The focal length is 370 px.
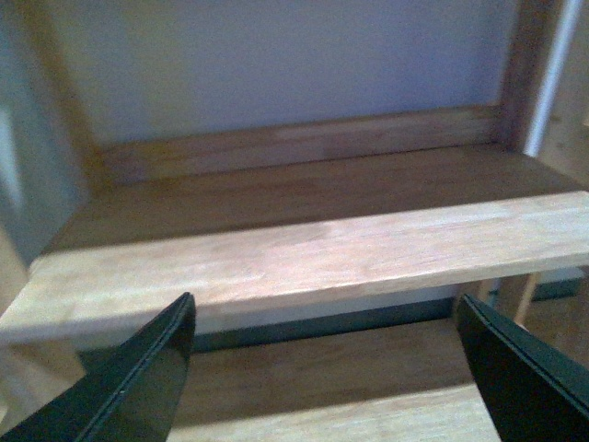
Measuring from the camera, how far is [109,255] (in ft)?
1.27

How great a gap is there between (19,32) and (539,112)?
67.9cm

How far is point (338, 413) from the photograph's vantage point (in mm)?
619

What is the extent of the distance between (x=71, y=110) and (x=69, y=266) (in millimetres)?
236

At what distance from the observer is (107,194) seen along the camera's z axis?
51.7 cm

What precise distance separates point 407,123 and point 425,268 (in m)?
0.29

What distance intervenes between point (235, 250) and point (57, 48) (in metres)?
0.36

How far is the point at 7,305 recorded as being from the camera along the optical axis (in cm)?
32.7

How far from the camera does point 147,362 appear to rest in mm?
74

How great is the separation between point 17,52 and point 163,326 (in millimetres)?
497

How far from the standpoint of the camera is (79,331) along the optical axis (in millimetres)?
312

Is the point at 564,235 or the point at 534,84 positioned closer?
the point at 564,235

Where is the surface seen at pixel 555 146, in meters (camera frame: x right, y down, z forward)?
(0.413, -0.124, 0.575)

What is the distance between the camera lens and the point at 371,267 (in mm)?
336

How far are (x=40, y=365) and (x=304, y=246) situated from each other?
11.05 inches

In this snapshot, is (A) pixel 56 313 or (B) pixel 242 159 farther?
(B) pixel 242 159

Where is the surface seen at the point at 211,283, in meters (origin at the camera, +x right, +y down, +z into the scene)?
(-0.076, 0.053, 0.335)

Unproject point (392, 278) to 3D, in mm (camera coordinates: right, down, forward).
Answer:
(85, 47, 321)

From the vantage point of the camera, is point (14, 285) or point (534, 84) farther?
point (534, 84)

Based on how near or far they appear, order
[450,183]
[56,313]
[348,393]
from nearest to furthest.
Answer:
[56,313] → [450,183] → [348,393]

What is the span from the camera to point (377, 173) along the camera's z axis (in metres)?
0.50

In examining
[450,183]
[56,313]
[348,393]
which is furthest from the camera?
[348,393]

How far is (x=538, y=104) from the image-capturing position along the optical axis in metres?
0.51
